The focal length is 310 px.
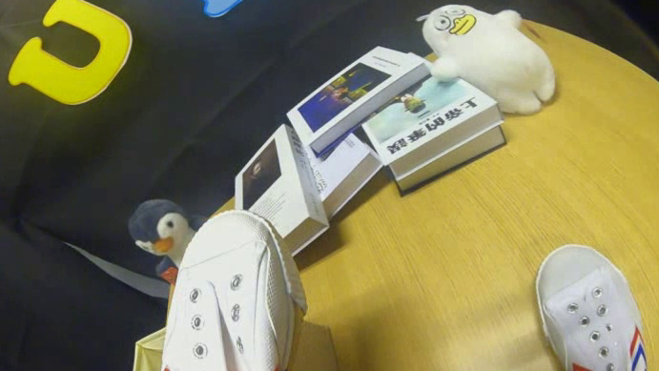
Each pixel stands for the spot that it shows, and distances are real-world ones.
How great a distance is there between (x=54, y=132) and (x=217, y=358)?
0.849 m

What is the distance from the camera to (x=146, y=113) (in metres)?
0.651

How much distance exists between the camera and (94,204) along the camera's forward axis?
2.415 ft

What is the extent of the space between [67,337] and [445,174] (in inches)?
39.82

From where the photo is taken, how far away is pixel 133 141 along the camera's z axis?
2.230 ft

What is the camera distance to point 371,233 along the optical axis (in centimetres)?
41.2

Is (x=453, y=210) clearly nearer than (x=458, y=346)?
No

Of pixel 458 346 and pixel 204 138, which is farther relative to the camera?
pixel 204 138

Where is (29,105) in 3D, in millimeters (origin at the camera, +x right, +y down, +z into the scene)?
(-737, -316, 512)

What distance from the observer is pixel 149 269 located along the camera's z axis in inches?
37.15

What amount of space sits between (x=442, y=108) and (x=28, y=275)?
1.092 meters

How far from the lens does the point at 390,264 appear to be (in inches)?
14.25

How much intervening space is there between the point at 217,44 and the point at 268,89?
172 mm

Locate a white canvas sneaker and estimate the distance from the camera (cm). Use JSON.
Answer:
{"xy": [229, 313], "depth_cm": 13.1}

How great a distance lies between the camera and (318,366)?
0.276 m

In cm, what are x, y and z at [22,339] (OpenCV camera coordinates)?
(-80.4, 41.3, 42.0)

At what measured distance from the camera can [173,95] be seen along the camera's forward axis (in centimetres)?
64.8

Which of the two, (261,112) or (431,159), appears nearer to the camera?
(431,159)

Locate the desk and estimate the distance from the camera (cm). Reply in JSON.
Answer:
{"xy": [460, 279], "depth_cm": 29.6}
